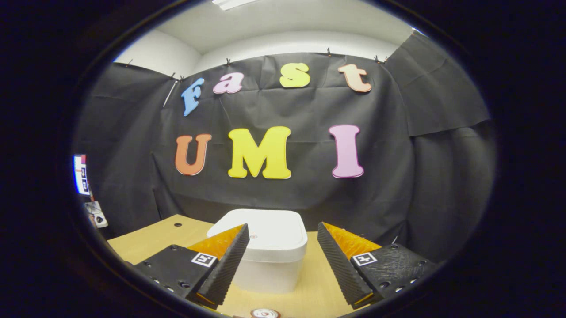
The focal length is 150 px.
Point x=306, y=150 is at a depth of 72.2 cm.
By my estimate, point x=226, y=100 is 80.4 cm from the camera.
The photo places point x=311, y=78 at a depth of 74.1 cm.
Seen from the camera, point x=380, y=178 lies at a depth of 64.8 cm.
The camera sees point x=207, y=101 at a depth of 82.1 cm.
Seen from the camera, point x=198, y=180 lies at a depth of 75.9 cm.
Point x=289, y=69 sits 75.8 cm from the camera.
